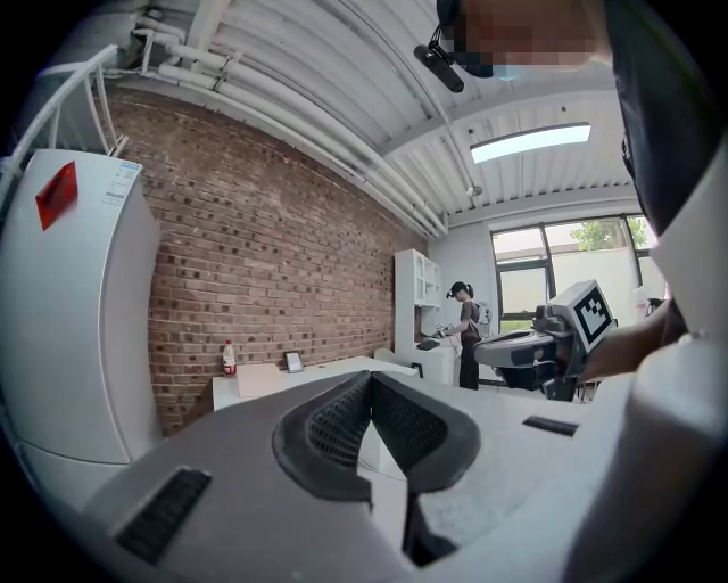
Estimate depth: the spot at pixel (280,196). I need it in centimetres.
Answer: Approx. 112.0 cm.
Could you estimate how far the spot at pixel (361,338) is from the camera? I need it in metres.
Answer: Approx. 1.655 m.
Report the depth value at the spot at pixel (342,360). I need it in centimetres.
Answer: Approx. 142.8 cm.
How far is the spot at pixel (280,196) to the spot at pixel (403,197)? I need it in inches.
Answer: Approx. 55.2 in.
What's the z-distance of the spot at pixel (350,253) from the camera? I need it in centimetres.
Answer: Approx. 162.4 cm.
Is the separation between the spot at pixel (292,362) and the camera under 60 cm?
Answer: No.
